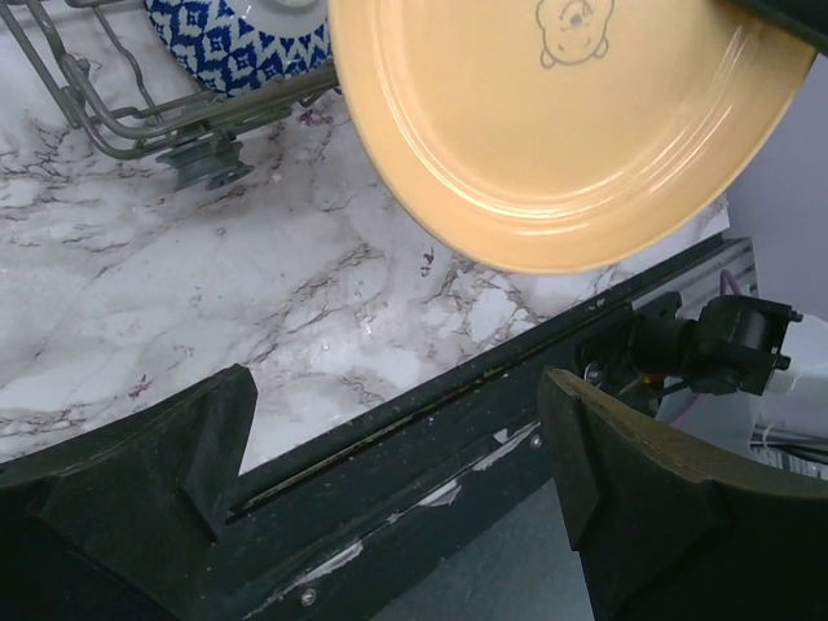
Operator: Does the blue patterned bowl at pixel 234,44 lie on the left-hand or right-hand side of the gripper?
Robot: Left, I think.
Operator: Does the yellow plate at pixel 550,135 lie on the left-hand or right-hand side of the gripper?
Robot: Right, I think.
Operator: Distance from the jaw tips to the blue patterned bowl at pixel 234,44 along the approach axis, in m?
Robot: Approximately 0.200 m.
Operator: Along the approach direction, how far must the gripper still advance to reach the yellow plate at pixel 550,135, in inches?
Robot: Estimated 4.2 in.
